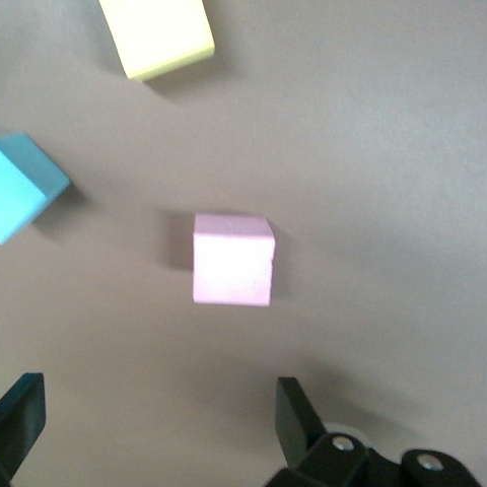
Q1. If the image gets a direction arrow showing which way the gripper must move to reach the pink block @ column 233, row 246, does it point right or left?
A1. right

Q2. If I tell a helper to swap the light blue block @ column 7, row 182 with the yellow block @ column 160, row 36, in which direction would they carry the yellow block @ column 160, row 36 across the image, right or left?
A2. left

Q3. To find the light blue block @ column 7, row 182 in the image after spotting the yellow block @ column 160, row 36, should I look right or left?
A3. left

Q4. Trimming the image from the top edge downward, which of the yellow block @ column 160, row 36 or the pink block @ column 233, row 246 stays visible longer?
A4. the pink block

